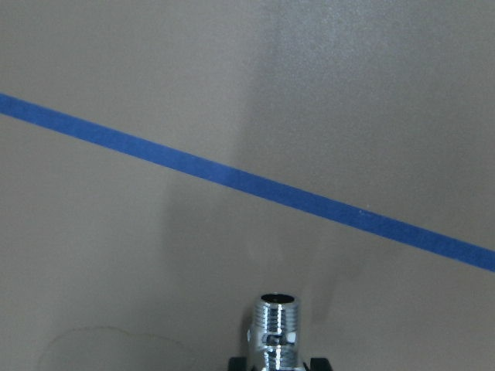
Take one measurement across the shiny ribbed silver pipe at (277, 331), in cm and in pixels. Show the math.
Actual span ≈ 2.1 cm
Edge pixels: (248, 331), (297, 331)
Span in the image = 297 - 248 = 49 px
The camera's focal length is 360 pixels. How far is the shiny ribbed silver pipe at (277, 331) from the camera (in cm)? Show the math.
Distance from the camera = focal length × actual span / span in the image = 360 × 2.1 / 49 = 15.4 cm
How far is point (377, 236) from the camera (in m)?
0.179
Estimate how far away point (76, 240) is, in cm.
18.4
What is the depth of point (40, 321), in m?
0.186
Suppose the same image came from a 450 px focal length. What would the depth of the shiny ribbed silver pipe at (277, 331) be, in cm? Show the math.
Distance from the camera = focal length × actual span / span in the image = 450 × 2.1 / 49 = 19.3 cm
